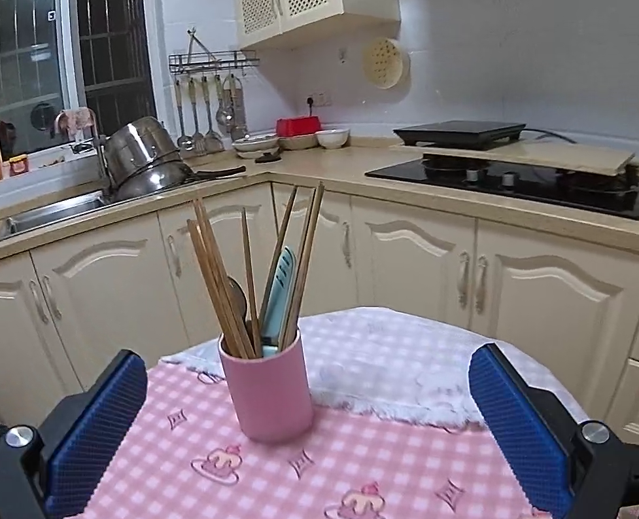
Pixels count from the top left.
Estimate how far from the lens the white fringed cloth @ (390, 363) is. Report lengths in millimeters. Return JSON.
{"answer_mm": 486}
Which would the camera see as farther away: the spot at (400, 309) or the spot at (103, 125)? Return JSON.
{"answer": "spot at (103, 125)"}
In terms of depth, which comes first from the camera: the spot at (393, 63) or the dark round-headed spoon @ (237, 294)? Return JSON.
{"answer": "dark round-headed spoon @ (237, 294)"}
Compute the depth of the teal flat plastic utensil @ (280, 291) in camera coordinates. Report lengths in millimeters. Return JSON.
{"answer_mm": 408}
